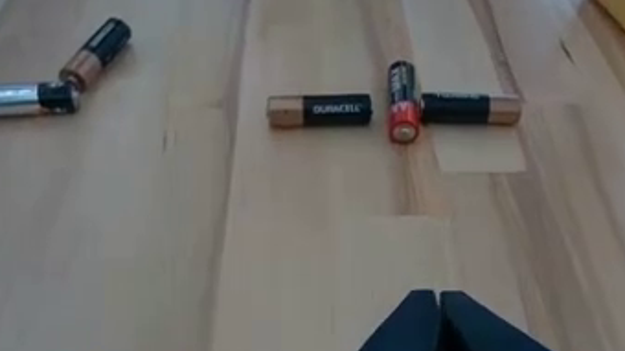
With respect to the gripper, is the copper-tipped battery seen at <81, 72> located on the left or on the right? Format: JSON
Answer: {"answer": "left"}
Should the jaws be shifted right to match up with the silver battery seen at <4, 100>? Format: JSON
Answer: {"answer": false}
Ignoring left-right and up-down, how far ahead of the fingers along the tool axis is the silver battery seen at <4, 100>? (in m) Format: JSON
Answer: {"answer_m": 0.173}
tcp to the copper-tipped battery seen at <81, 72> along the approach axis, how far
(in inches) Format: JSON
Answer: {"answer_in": 7.7}
